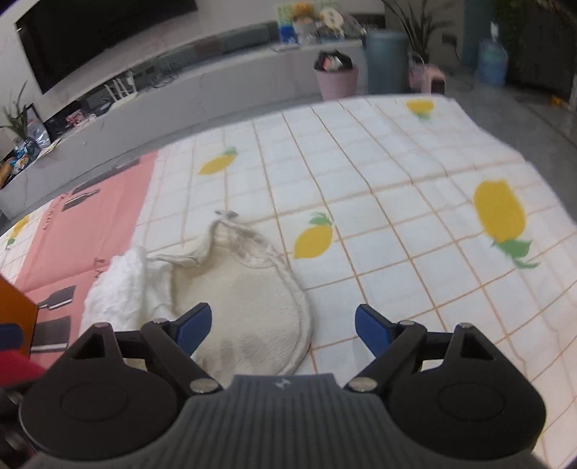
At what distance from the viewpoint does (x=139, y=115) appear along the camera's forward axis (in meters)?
1.274

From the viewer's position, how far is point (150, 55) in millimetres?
1212

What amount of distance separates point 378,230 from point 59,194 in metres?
2.012

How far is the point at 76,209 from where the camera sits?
347mm

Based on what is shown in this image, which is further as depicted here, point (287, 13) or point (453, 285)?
point (287, 13)

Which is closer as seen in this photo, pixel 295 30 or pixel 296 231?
pixel 296 231

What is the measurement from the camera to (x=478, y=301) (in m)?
0.165

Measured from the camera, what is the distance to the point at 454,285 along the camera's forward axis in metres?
0.178

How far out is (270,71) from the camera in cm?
126.7

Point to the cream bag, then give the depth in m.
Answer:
[249,299], 0.204 m

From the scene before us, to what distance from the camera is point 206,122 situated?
55.55 inches

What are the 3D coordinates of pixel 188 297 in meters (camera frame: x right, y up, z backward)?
(-0.081, -0.044, -0.214)

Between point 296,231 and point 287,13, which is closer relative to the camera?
point 296,231

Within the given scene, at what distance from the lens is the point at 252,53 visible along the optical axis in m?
1.300

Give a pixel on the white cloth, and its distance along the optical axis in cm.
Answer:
[119, 292], 17.1 cm

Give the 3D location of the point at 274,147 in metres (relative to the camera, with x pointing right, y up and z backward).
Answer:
(-0.013, 0.126, -0.336)

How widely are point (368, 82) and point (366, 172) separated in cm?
139.3

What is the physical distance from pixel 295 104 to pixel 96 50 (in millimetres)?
1291

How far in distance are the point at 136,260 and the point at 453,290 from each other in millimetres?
246
